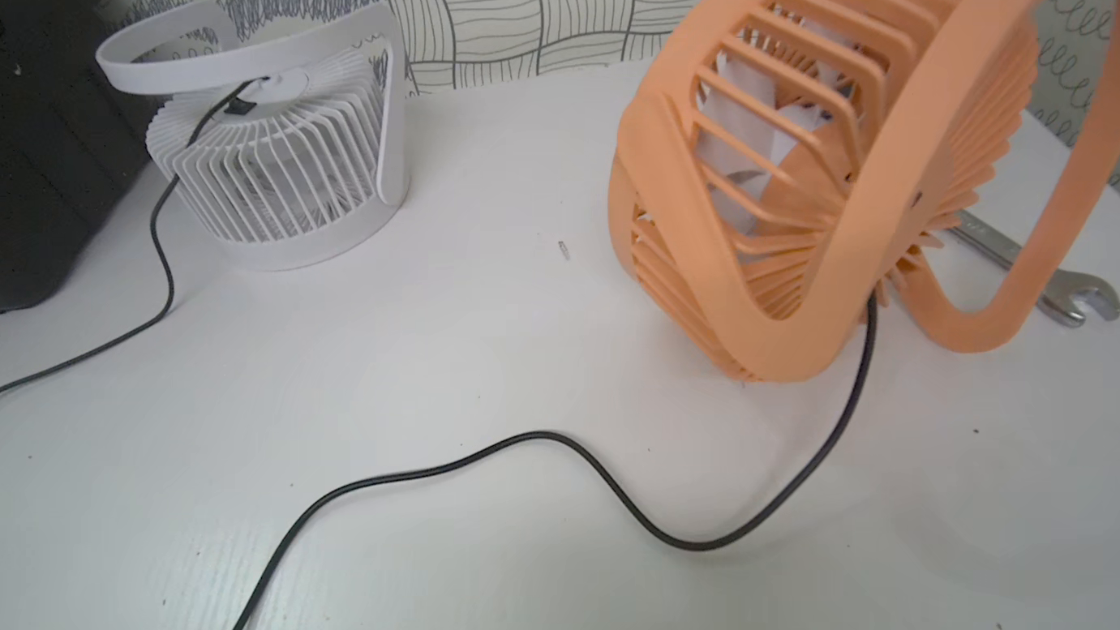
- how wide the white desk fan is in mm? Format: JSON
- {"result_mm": 137}
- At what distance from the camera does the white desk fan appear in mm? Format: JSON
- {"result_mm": 291}
